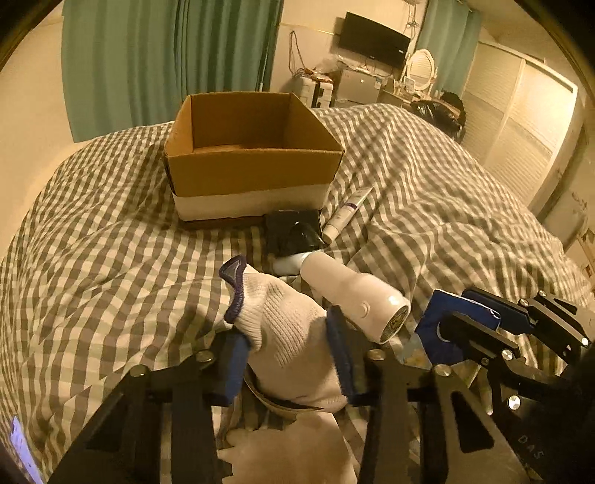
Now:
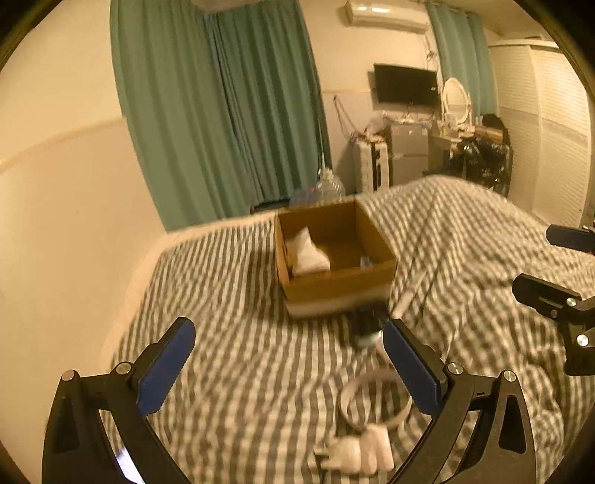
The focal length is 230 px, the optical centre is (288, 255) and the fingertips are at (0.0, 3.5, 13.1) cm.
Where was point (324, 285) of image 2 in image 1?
[229, 164]
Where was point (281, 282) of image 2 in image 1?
[167, 156]
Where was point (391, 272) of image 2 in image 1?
[330, 164]
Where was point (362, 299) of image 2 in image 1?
[284, 203]
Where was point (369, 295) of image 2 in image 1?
[295, 199]
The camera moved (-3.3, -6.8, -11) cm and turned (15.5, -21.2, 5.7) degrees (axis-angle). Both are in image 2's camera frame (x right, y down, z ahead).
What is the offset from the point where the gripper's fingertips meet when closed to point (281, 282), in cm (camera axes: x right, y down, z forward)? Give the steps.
In image 1: (167, 156)
Lens distortion: too large to triangulate
Depth ≈ 33.8 cm
Right of the camera = (x - centre x) * depth / focal length = (281 - 288) * 33.8 / 230 = -1.0 cm
Down from the camera = (y - centre y) * depth / focal length = (282 - 255) * 33.8 / 230 = 4.0 cm
From the fingertips = (right, down, depth) - fingertips = (-1.0, 4.0, 33.8) - (0.0, 3.5, 13.1) = (-1.0, 0.5, 20.7) cm
Between the fingers? no
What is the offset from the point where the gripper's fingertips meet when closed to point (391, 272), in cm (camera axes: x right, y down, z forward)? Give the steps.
In image 1: (330, 164)
Lens distortion: too large to triangulate
Depth ≈ 32.8 cm
Right of the camera ≈ 15.8 cm
Down from the camera ≈ 2.6 cm
From the fingertips = (right, down, depth) - fingertips = (15.8, 2.6, 32.8) - (0.0, 3.5, 13.1) = (15.8, -0.9, 19.7) cm
Between the fingers? no
